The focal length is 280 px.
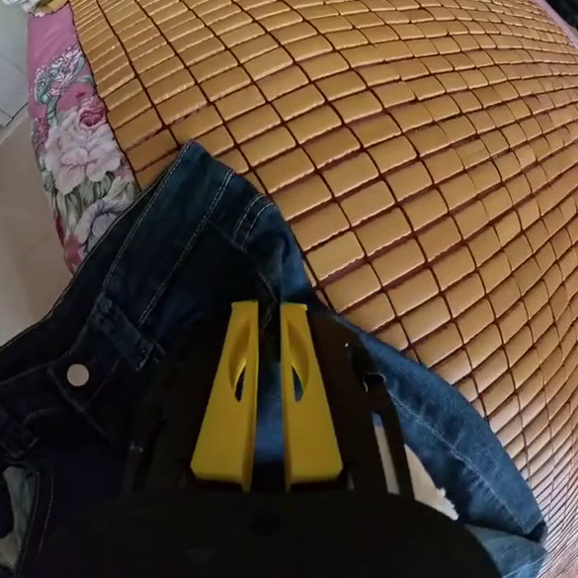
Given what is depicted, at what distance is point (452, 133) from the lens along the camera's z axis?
0.206 meters

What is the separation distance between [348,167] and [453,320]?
0.145m

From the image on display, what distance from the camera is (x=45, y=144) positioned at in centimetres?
19.9

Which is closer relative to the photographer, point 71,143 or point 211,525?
point 211,525

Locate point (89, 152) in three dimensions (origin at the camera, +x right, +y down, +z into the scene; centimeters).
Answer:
(-17.8, -12.7, 19.3)

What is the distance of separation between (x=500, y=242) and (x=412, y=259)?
0.098 meters

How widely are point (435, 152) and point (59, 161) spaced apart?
1.141 ft

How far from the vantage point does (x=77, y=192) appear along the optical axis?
7.73 inches

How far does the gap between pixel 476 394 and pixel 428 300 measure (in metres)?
0.100

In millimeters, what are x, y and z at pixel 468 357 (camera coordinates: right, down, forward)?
(152, 55, 201)

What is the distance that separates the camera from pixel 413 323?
0.199 meters

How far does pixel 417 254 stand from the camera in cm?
20.0

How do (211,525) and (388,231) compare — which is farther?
(388,231)

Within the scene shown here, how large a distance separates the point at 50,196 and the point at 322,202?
260mm

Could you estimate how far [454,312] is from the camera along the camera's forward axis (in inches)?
7.93

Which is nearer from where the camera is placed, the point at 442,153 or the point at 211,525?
the point at 211,525

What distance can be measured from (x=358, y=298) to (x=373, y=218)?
61 millimetres

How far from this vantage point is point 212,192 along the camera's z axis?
18.6 centimetres

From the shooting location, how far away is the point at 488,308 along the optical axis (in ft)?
0.668

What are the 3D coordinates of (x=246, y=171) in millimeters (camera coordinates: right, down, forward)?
(-31, -88, 195)

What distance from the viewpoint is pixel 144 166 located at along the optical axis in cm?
19.2
